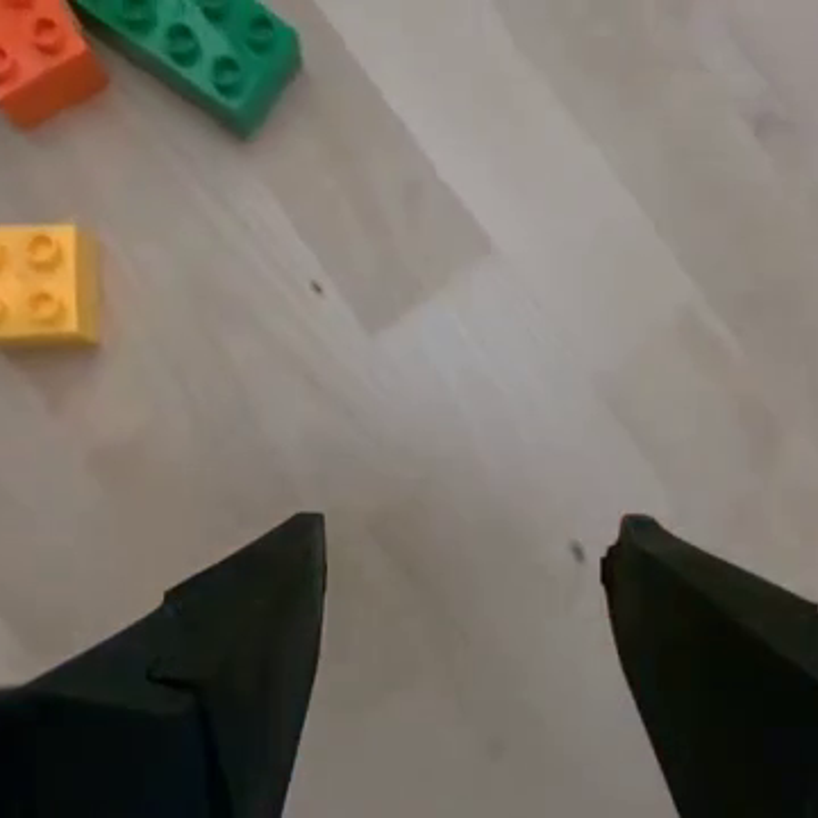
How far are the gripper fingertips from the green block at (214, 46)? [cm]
17.4 centimeters

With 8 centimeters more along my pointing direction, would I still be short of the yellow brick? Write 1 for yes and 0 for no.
1

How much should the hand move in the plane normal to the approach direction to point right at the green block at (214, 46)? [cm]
6.4 centimeters left and 8.1 centimeters up

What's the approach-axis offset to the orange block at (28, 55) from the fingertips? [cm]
13.6 centimeters

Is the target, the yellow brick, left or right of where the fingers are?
Left

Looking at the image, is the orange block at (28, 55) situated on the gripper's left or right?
Left

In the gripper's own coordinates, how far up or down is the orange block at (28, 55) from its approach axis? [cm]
7.9 centimeters up

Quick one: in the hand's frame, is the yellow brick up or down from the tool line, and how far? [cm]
2.4 centimeters up

